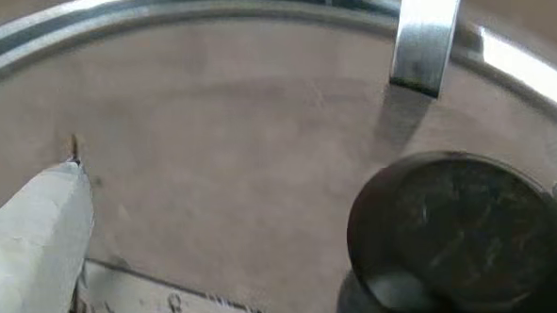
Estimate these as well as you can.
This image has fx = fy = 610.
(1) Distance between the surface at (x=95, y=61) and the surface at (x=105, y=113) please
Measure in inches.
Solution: Roughly 0.8 inches in a straight line.
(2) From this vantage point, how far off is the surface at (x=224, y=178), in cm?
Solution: 16.9 centimeters from the camera.
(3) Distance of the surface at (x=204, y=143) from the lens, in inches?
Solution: That's 6.9 inches.
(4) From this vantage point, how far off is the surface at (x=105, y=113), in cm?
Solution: Depth: 18.0 centimeters.
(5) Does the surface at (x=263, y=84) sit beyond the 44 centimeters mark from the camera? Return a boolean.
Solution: false
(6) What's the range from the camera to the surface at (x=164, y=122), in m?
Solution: Its depth is about 0.180 meters.
